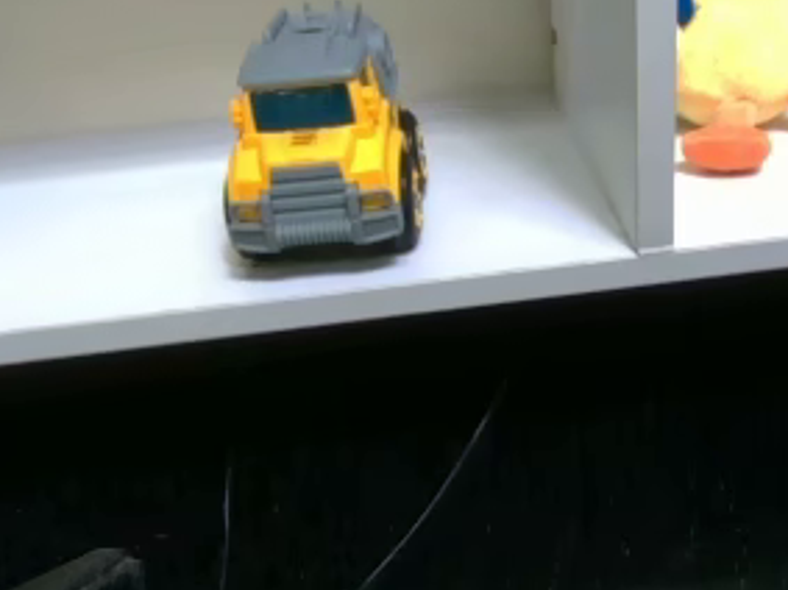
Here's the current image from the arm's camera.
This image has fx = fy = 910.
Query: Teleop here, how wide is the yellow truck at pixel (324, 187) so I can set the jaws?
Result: 6.5 cm.
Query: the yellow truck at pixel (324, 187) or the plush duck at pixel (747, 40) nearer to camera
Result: The yellow truck.
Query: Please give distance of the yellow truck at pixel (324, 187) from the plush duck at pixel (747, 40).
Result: 17.6 cm.
